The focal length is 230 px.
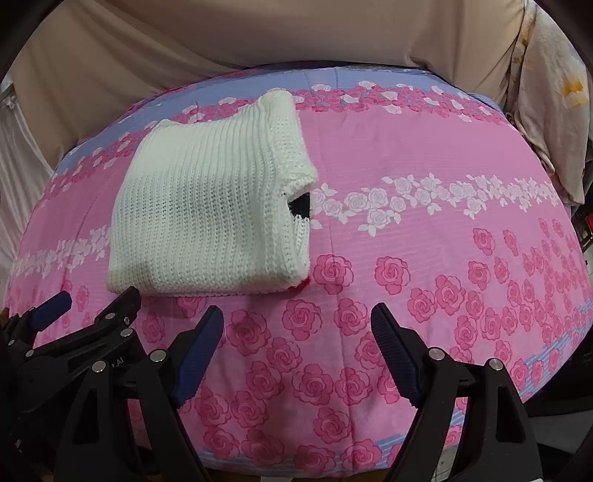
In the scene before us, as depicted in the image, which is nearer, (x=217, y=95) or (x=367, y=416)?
(x=367, y=416)

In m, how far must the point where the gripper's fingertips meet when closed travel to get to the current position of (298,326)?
0.066

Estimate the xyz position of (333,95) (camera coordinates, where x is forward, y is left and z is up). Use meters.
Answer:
(0.362, -0.072, 0.282)

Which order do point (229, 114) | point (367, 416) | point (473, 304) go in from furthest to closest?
1. point (229, 114)
2. point (473, 304)
3. point (367, 416)

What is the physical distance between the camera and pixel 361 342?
0.572 feet

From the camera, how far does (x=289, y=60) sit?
44.6cm

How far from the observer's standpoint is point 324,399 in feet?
0.506

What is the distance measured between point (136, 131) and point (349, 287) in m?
0.564

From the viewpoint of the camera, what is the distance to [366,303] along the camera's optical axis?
0.630 ft

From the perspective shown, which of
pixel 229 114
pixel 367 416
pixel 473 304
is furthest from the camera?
pixel 229 114

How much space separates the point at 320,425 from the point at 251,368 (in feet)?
0.253

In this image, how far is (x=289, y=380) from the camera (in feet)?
0.538

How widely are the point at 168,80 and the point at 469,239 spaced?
2.632ft

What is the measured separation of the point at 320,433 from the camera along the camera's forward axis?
0.140 meters

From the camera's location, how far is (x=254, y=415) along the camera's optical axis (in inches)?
5.96

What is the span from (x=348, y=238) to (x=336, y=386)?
5.54 inches

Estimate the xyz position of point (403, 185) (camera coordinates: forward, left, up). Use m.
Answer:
(0.256, -0.134, 0.074)

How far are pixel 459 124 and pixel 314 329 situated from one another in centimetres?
45.0

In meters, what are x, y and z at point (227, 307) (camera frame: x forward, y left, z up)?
(0.199, 0.063, -0.058)

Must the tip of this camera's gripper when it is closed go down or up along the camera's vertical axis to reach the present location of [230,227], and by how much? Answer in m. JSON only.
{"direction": "up", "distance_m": 0.050}

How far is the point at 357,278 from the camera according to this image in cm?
20.5

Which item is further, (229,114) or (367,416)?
(229,114)

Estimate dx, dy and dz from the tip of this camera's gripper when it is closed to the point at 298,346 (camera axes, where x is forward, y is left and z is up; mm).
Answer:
(48, -1, -48)

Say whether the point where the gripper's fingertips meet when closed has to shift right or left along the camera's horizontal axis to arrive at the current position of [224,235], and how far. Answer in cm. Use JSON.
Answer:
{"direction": "left", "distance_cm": 5.9}

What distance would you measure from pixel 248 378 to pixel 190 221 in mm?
144

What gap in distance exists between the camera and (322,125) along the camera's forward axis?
1.041ft

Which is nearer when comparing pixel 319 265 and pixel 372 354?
pixel 372 354
